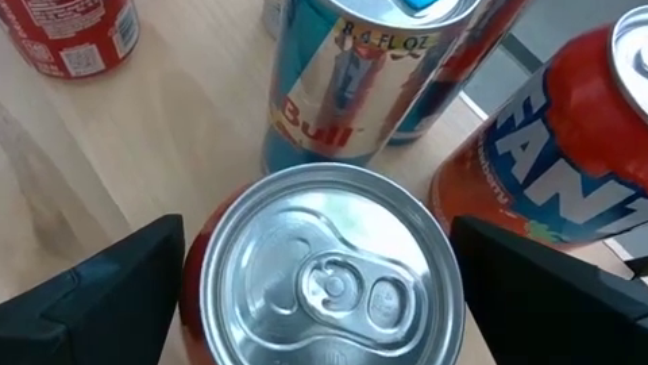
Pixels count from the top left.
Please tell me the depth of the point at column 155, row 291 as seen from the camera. approx. 3 inches
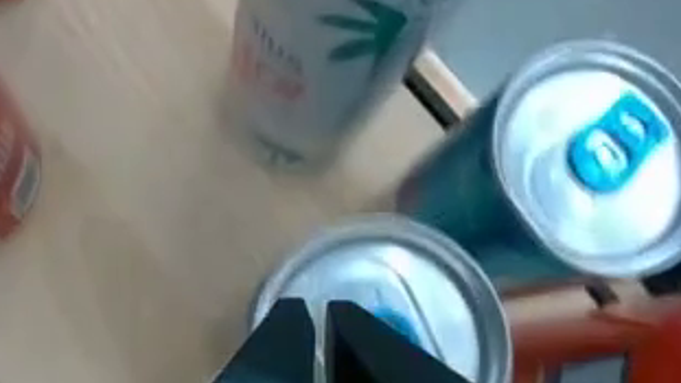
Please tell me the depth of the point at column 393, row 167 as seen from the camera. approx. 12 inches
